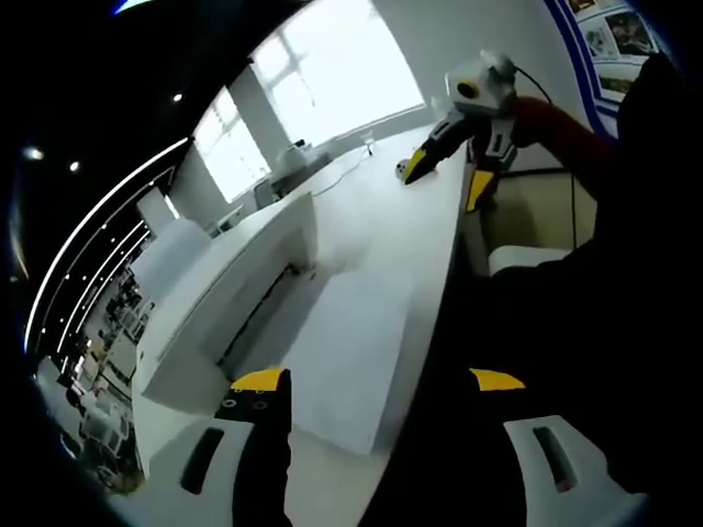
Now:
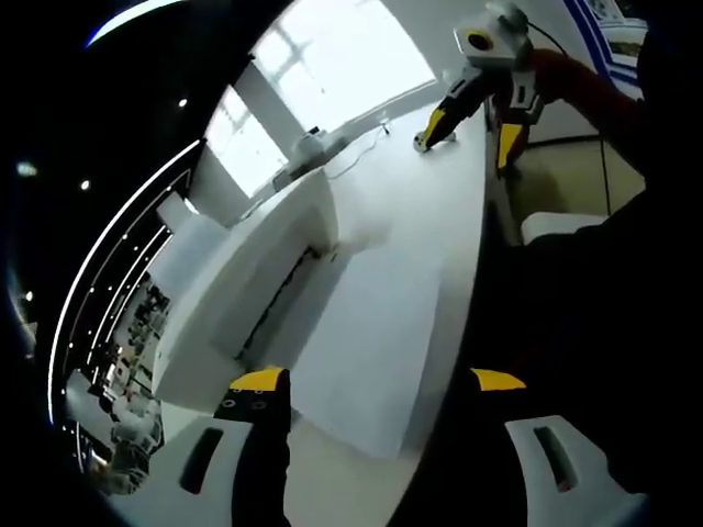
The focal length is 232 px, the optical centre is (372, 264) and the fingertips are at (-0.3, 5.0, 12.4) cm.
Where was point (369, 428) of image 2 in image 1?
[349, 429]
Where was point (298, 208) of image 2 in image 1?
[285, 227]
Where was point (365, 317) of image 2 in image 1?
[343, 333]
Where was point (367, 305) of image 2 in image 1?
[344, 323]
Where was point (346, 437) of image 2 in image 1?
[328, 436]
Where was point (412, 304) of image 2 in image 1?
[384, 325]
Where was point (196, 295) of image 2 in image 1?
[185, 301]
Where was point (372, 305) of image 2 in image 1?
[349, 323]
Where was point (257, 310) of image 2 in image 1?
[239, 320]
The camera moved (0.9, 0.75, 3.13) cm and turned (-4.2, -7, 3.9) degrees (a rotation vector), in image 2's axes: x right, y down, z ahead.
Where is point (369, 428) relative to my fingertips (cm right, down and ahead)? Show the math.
Match in image 1: (349, 429)
Lens distortion: too large to triangulate
Estimated depth ~ 13.3 cm
Right of the camera ~ -0.2 cm
Down from the camera ~ 11.5 cm
From the fingertips = (right, down, depth) - fingertips = (-0.2, 11.5, 13.3) - (-0.3, 5.0, 12.4) = (0.1, 6.5, 0.9) cm
Between the fingers? no
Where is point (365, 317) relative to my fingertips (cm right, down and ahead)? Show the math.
Match in image 1: (343, 333)
Lens distortion: too large to triangulate
Estimated depth ~ 21.0 cm
Right of the camera = (x - centre x) * depth / focal length = (365 - 372) * 21.0 / 232 = -0.6 cm
Down from the camera = (y - centre y) * depth / focal length = (317 - 264) * 21.0 / 232 = 4.8 cm
From the fingertips = (right, down, depth) - fingertips = (-0.6, 4.8, 21.0) - (-0.3, 5.0, 12.4) = (-0.3, -0.2, 8.6) cm
Between the fingers? no
